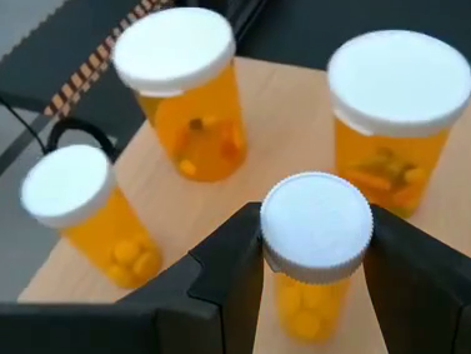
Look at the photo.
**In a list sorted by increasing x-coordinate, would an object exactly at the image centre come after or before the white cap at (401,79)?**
before

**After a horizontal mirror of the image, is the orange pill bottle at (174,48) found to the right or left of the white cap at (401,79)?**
right

